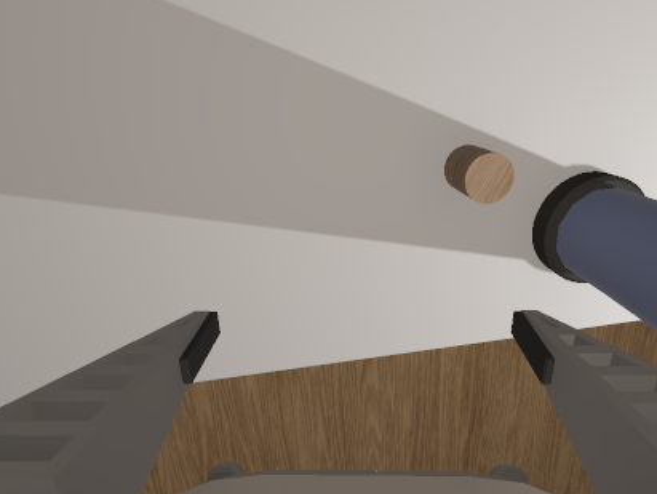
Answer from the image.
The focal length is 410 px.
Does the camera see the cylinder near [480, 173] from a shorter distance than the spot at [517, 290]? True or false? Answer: True.
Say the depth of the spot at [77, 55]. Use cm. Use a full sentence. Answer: The z-distance from the camera to the spot at [77, 55] is 25.1 centimeters.
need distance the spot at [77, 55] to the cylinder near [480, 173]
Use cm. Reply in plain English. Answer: Straight-line distance, the spot at [77, 55] to the cylinder near [480, 173]: 26.1 centimeters.
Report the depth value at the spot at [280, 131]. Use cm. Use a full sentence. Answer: The spot at [280, 131] sits 27.8 centimeters from the camera.
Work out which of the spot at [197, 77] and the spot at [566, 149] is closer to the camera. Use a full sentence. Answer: Between the spot at [197, 77] and the spot at [566, 149], the lens is nearest to the spot at [197, 77].
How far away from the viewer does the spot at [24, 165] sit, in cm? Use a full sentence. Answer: From the lens, the spot at [24, 165] is about 27.3 centimeters away.
